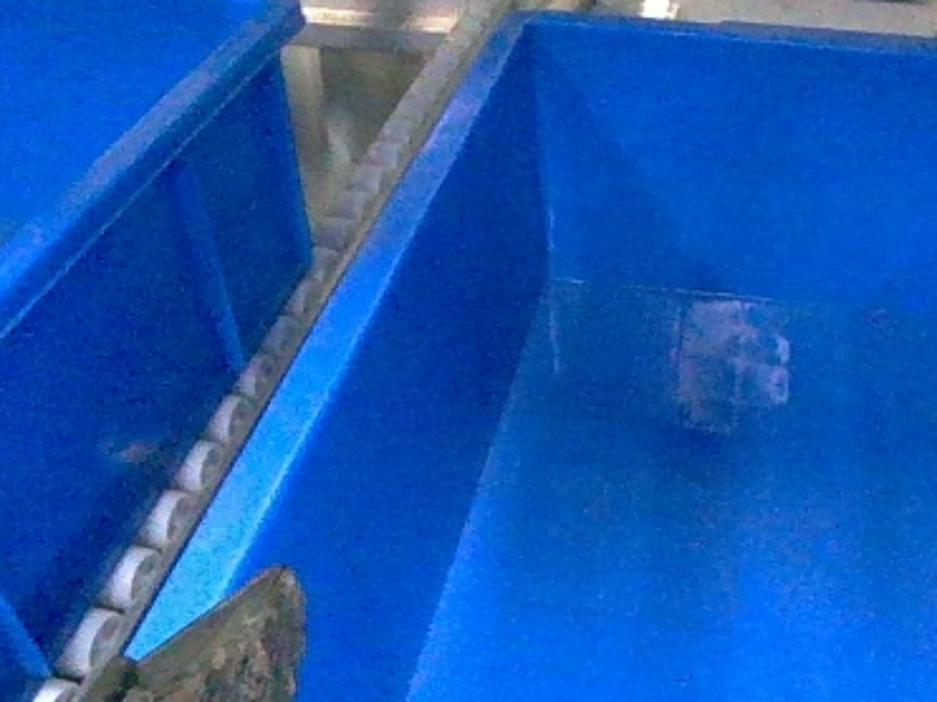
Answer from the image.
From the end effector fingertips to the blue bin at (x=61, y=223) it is 36.0 cm.
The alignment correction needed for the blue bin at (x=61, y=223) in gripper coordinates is 21.8 cm left and 6.4 cm down.
